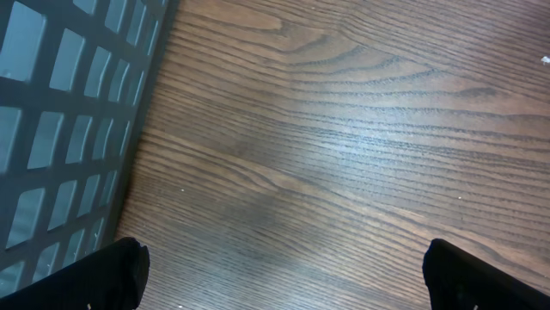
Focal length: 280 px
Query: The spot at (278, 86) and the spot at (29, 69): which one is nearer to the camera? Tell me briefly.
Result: The spot at (29, 69) is nearer.
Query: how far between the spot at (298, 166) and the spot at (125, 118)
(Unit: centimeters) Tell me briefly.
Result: About 13.7 cm.
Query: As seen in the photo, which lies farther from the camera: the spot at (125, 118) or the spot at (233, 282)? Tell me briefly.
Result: Looks like the spot at (233, 282).
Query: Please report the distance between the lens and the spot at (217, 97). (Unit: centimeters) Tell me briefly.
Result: I'd say 24.2 cm.
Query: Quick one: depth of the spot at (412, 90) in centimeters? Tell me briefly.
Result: The spot at (412, 90) sits about 23.3 cm away.
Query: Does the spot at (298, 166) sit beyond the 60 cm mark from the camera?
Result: No.
